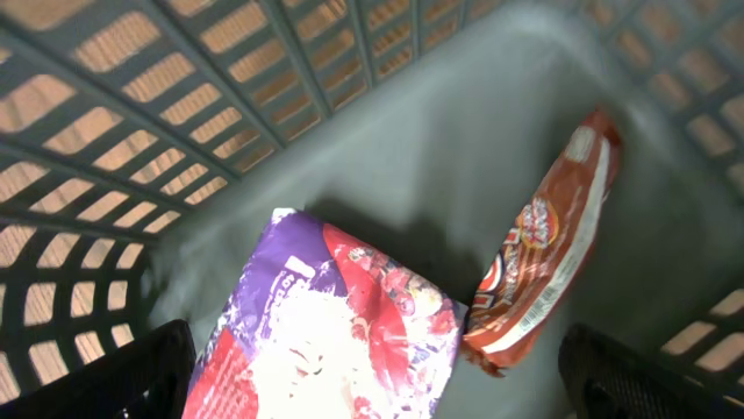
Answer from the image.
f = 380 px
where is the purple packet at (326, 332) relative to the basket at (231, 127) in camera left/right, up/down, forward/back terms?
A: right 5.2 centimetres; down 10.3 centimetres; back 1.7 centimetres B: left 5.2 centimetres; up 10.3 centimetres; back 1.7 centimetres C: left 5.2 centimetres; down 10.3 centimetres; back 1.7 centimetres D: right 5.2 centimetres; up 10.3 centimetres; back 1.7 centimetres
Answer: A
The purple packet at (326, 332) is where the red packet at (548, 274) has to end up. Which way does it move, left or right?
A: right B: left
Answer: B
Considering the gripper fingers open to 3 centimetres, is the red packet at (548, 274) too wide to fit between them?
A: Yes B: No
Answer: A
